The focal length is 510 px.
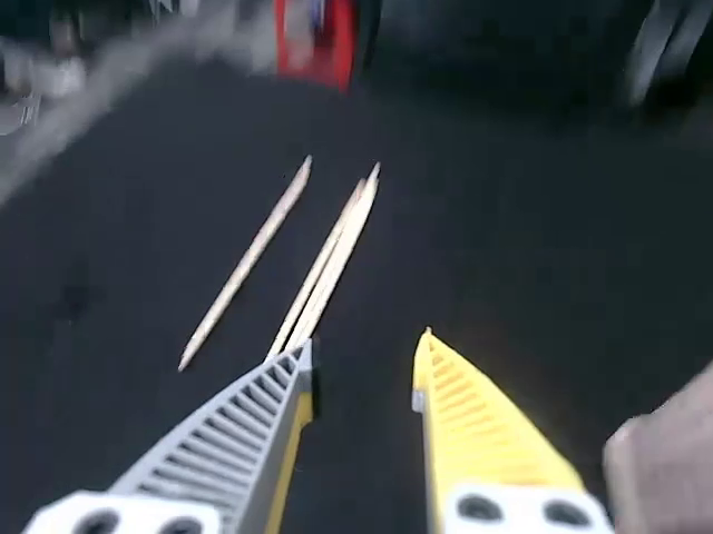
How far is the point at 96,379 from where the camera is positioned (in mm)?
322

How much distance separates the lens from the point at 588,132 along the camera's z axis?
15.50 inches

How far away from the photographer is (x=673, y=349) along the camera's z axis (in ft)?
0.97

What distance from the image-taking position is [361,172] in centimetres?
39.4

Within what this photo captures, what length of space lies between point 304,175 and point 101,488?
24.9 cm

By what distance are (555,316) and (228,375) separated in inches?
8.05

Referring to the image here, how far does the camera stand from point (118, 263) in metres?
0.37

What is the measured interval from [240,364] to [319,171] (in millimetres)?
165

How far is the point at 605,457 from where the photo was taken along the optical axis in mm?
267

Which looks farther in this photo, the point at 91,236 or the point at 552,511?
the point at 91,236

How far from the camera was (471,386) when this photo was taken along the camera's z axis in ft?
0.35

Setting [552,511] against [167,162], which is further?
[167,162]

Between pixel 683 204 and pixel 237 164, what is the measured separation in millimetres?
329

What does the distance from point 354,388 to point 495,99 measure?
0.27 m

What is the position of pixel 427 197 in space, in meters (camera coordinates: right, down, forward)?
(0.061, -0.047, 0.374)

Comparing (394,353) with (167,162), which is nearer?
(394,353)

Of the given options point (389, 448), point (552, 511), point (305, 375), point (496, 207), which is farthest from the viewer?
point (496, 207)

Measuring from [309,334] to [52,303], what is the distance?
0.610ft

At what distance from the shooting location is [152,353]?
32.7 centimetres

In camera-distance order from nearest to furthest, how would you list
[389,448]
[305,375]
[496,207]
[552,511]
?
1. [552,511]
2. [305,375]
3. [389,448]
4. [496,207]

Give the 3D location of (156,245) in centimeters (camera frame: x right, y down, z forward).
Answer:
(-13.8, -1.2, 37.4)

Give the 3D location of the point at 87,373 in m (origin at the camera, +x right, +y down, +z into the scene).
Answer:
(-0.164, 0.072, 0.325)

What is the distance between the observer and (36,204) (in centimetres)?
40.7
